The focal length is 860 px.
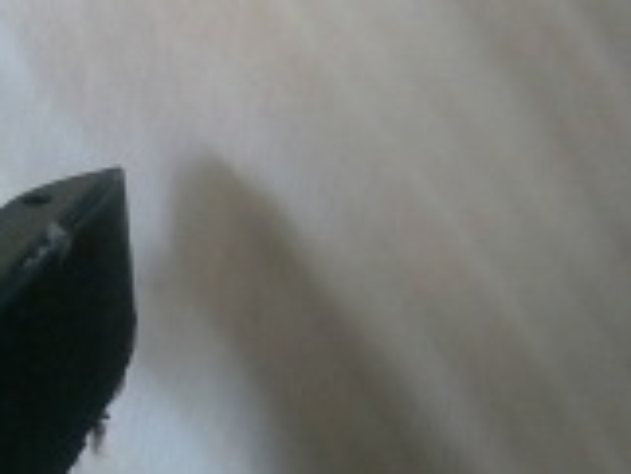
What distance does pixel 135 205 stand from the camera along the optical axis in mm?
118

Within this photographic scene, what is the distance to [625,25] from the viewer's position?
0.363 ft

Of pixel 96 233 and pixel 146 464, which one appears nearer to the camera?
pixel 96 233

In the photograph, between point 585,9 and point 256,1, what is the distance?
0.045m

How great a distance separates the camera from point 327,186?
0.115 m

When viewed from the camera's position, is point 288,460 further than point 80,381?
Yes

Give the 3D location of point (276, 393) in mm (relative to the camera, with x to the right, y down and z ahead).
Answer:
(-5, 21, 117)

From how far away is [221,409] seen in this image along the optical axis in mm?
118

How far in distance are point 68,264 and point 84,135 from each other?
0.041 m

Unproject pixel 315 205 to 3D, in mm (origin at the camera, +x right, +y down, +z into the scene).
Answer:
(0, -4, 116)

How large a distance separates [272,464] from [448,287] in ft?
0.110

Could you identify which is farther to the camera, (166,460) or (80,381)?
(166,460)

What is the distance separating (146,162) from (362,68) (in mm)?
32

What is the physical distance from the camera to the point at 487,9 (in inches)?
4.41

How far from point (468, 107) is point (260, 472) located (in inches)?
2.23

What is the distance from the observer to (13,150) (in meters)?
0.119

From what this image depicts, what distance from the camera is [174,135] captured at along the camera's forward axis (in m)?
0.117

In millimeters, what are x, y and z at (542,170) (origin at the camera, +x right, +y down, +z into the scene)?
(31, -9, 113)

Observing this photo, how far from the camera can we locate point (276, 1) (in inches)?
4.50

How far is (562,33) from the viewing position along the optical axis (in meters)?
0.111
